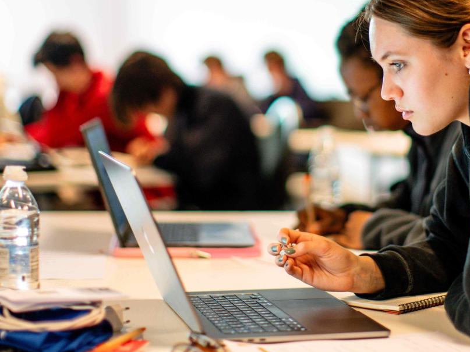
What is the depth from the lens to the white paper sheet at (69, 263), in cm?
147.9
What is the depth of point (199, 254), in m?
1.589
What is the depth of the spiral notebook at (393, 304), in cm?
120.8
